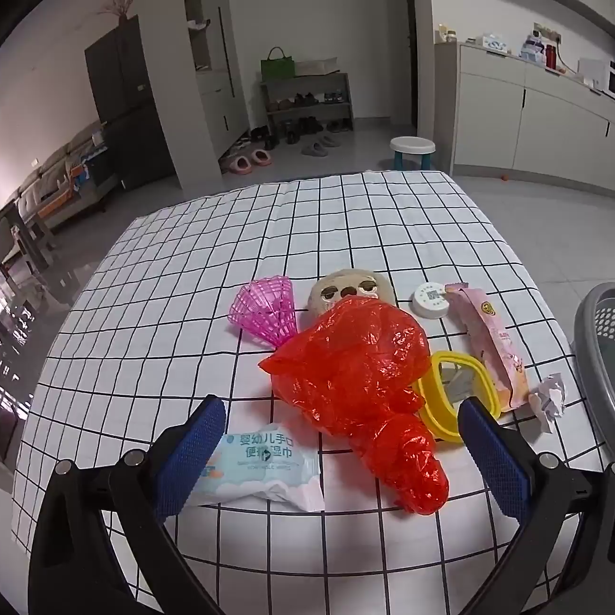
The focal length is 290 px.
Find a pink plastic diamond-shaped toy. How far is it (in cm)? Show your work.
Position in the image: (261, 308)
Opposite edges: (255, 335), (286, 277)
Size in pixels = √((286 − 255)² + (335 − 277)²) = 66 px
Real size ≈ 6.1 cm
Distance = focal length × real size / size in pixels = 290 × 6.1 / 66 = 26.8 cm
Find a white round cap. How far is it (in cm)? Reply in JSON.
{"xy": [430, 304], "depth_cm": 26.5}
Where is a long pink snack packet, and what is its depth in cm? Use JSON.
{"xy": [490, 340], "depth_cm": 22.0}
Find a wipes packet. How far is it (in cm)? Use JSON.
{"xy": [264, 464], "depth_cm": 16.2}
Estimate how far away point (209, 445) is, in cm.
9.0
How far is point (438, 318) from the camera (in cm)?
26.7
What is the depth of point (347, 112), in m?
2.285
